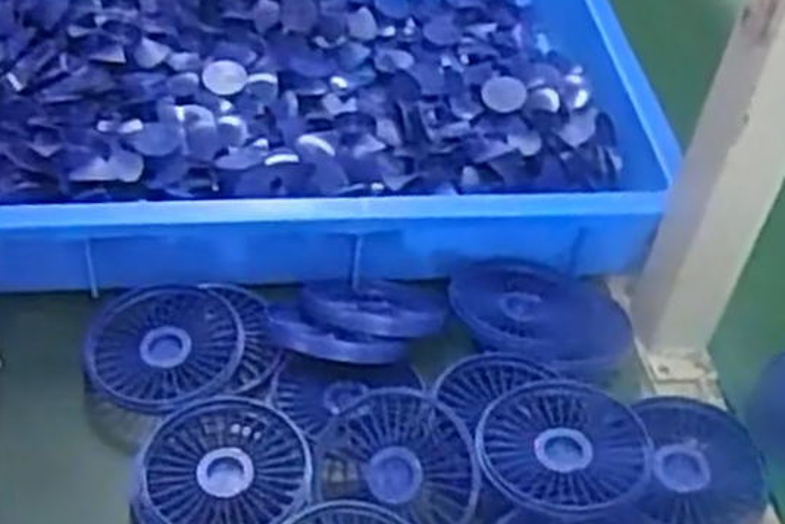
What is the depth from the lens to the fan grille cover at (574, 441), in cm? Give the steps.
Edges: (474, 449), (652, 449)
True size across the line of sight ~ 9.4 cm
Apparent size = 652 - 474 = 178 px
Focal length ~ 1090 px
Distance = focal length * true size / apparent size = 1090 * 9.4 / 178 = 57.6 cm
